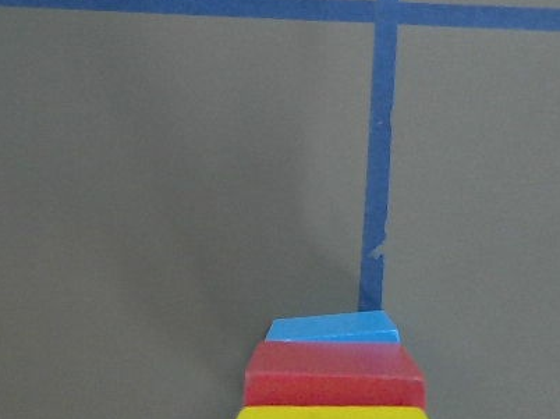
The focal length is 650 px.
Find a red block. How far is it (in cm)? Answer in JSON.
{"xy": [289, 373], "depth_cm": 19.1}
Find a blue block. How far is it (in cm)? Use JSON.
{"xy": [357, 326], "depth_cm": 25.1}
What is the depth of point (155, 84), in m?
0.288
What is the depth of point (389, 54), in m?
0.284
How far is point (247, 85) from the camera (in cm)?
28.6
